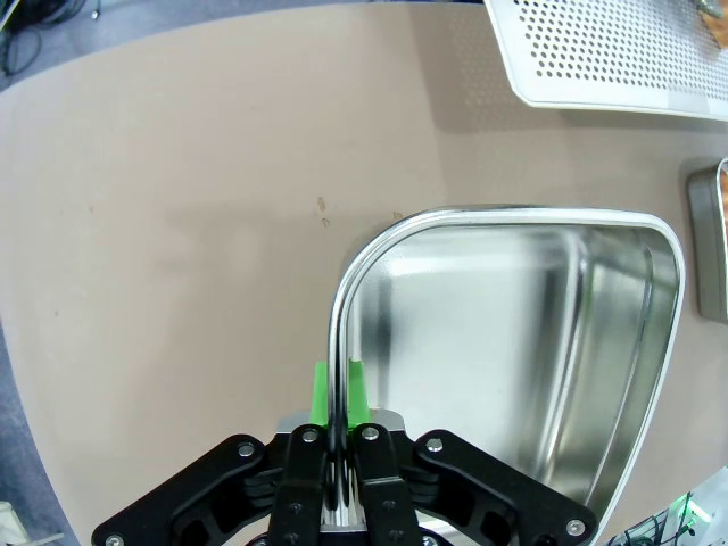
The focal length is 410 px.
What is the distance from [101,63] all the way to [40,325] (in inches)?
9.26

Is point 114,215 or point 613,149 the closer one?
point 114,215

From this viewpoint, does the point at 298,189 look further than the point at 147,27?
No

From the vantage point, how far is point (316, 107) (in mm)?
297

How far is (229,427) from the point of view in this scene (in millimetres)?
311

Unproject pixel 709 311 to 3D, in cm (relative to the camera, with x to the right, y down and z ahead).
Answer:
(38.0, 3.6, 34.1)

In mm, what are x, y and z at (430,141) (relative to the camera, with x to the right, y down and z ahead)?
(52, -107, 308)

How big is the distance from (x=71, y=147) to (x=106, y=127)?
0.038m

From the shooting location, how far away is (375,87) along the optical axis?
300 mm

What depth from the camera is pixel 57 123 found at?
270 mm

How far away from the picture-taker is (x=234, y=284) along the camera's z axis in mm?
302

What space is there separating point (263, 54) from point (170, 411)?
29.9cm

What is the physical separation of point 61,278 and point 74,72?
0.182 metres

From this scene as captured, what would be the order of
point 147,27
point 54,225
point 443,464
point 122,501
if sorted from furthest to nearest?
point 147,27, point 122,501, point 54,225, point 443,464

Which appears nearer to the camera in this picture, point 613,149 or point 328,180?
point 328,180

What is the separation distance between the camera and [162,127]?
0.284 m

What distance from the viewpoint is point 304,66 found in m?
0.292

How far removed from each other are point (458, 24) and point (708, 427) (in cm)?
55.7

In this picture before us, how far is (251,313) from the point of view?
1.001ft

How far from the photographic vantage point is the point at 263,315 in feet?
1.004

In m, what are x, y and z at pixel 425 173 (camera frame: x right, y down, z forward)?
(0.048, -0.081, 0.310)

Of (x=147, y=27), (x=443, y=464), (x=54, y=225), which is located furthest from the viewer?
(x=147, y=27)

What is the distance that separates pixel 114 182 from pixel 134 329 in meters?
0.119
